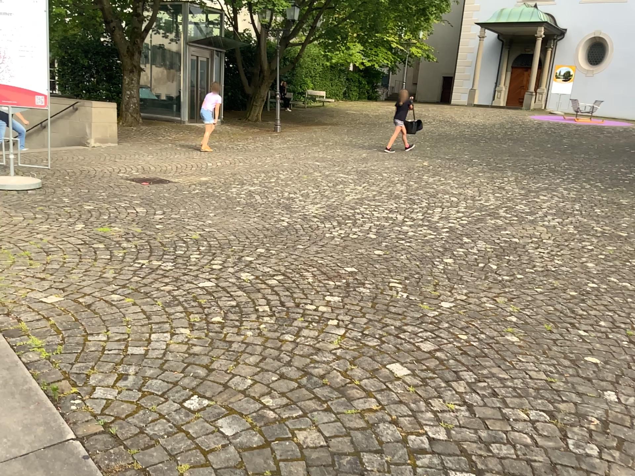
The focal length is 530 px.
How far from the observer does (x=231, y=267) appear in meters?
3.92

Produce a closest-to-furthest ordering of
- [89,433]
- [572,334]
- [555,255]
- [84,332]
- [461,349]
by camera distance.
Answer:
[89,433] → [84,332] → [461,349] → [572,334] → [555,255]

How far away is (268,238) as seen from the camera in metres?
4.84

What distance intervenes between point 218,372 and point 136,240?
8.03ft

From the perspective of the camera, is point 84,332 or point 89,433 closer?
point 89,433

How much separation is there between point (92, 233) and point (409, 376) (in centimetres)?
329

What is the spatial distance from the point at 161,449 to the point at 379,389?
966 mm

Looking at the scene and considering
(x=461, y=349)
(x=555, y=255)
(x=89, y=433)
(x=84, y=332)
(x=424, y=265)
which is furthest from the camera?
(x=555, y=255)

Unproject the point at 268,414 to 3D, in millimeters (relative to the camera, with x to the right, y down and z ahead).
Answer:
(-173, 684, 2053)

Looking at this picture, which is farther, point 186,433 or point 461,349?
point 461,349

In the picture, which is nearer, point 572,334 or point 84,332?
point 84,332

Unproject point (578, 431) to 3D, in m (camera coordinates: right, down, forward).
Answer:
(1.07, 0.78, 2.12)

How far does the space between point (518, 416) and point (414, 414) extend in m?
0.44

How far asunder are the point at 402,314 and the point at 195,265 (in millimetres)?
1589

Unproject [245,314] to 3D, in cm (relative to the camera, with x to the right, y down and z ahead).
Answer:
(-38, 44, 304)

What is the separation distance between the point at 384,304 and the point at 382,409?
50.3 inches

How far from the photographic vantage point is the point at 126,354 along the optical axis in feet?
7.97

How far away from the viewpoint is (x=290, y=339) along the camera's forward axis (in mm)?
2752

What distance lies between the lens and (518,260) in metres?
4.59

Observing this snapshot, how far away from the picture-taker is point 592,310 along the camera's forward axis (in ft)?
11.7

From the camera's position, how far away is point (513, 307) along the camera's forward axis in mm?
3514

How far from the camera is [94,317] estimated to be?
2.83 m

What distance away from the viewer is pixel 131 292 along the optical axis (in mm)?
3252
